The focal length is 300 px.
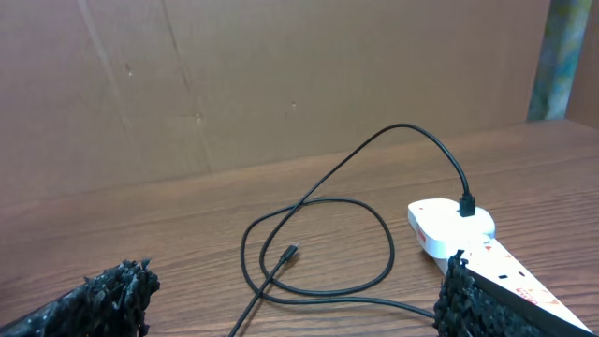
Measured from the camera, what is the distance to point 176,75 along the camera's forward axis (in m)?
0.564

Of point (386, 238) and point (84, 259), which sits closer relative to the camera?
point (386, 238)

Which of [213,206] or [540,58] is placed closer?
[213,206]

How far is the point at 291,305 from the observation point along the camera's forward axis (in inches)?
12.14

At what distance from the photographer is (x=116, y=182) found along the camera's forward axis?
0.646 metres

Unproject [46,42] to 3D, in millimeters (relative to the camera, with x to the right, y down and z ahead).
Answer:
(-446, -222, 536)

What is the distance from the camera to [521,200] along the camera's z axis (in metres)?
0.395

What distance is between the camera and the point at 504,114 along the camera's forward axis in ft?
1.998

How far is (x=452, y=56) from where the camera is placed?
1.840ft

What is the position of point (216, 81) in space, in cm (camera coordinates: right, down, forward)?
(-15.1, -16.1, 57.1)

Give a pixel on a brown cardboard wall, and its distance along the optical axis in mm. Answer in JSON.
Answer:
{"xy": [280, 76], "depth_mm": 569}

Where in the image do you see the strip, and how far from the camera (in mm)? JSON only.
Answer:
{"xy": [468, 238], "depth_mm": 286}

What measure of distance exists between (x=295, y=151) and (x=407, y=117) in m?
0.235

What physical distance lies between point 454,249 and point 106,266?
0.433 meters

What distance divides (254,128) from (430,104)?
35.1 cm

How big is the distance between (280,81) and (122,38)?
0.291 metres

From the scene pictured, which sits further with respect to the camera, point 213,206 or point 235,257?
point 213,206

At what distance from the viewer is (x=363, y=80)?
575mm

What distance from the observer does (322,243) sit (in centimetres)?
38.4
